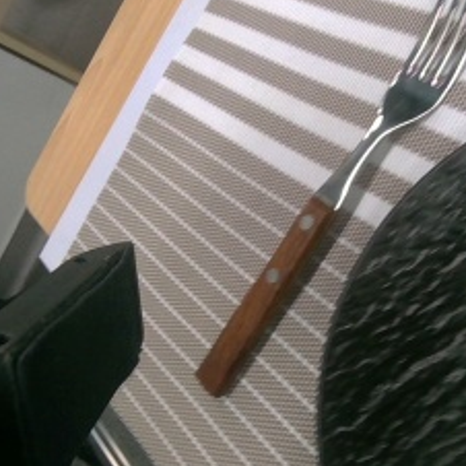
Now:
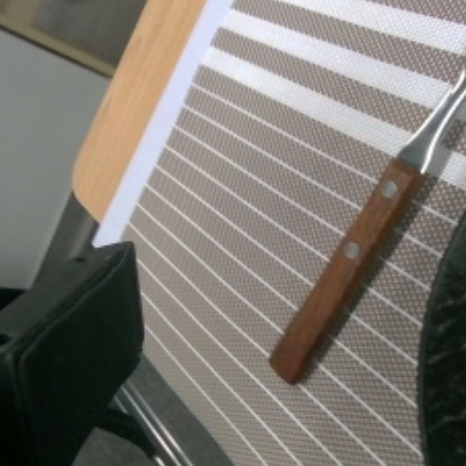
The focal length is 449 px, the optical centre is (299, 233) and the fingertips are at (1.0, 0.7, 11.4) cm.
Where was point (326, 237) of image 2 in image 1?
[255, 262]
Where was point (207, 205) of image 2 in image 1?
[150, 225]
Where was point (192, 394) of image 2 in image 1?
[126, 406]
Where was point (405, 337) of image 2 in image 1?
[316, 355]
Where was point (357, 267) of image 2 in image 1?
[276, 290]
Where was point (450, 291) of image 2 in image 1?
[349, 316]
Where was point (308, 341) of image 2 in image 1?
[231, 356]
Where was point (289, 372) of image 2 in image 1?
[214, 385]
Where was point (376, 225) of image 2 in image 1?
[294, 254]
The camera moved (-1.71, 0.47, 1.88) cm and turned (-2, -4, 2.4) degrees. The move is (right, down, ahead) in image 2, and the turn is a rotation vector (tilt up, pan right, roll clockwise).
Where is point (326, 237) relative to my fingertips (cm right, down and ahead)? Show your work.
Match in image 1: (255, 262)
Lens distortion: small
Without the rotation = (255, 262) rotated by (2, 4, -2.4) degrees = (287, 247)
Parallax in x = 287 - 326 = -39 px
Pixels from centre = 287 - 299 = -12 px
Depth = (focal length · move right - pixels from centre · move ahead) / parallax = (449 · (-1.71) - (-12) · 1.88) / (-39) = (-767.79 - (-22.56)) / (-39) = -745.23 / (-39) = 19.1 cm
Right of the camera = (x - centre x) · depth / focal length = (326 - 299) · 19.1 / 449 = 1.1 cm
Down from the camera = (y - centre y) · depth / focal length = (237 - 233) · 19.1 / 449 = 0.2 cm
Offset = (right, down, depth) - fingertips = (1.1, 0.2, 19.1) - (1.0, 0.7, 11.4) = (0.1, -0.5, 7.7) cm
Would closing now pinch that exact spot? no
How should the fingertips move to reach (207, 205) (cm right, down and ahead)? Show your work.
Match in image 1: (150, 225)
Lens distortion: small
Without the rotation = (150, 225) rotated by (2, 4, -2.4) degrees = (183, 215)
Parallax in x = 183 - 207 = -24 px
Pixels from centre = 183 - 299 = -116 px
Depth = (focal length · move right - pixels from centre · move ahead) / parallax = (449 · (-1.71) - (-116) · 1.88) / (-24) = (-767.79 - (-218.08)) / (-24) = -549.71 / (-24) = 22.9 cm
Right of the camera = (x - centre x) · depth / focal length = (207 - 299) · 22.9 / 449 = -4.7 cm
Down from the camera = (y - centre y) · depth / focal length = (205 - 233) · 22.9 / 449 = -1.4 cm
Offset = (right, down, depth) - fingertips = (-4.7, -1.4, 22.9) - (1.0, 0.7, 11.4) = (-5.7, -2.1, 11.5) cm
Would closing now pinch that exact spot? no
